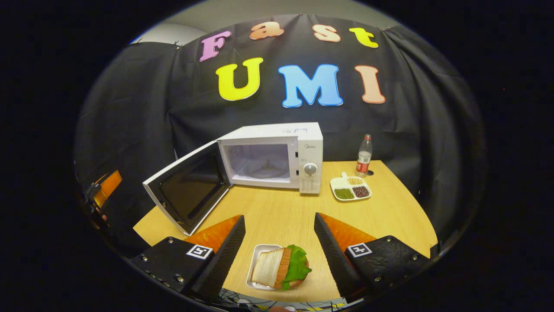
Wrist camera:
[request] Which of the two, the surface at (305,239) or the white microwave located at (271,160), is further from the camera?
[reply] The white microwave located at (271,160).
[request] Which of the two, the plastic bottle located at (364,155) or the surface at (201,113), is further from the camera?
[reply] The surface at (201,113).
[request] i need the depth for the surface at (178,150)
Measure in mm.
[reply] 905 mm.
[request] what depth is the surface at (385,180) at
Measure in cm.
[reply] 51.2 cm.
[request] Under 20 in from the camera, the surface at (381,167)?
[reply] No.
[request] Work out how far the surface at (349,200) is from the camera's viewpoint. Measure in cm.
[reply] 44.5 cm.
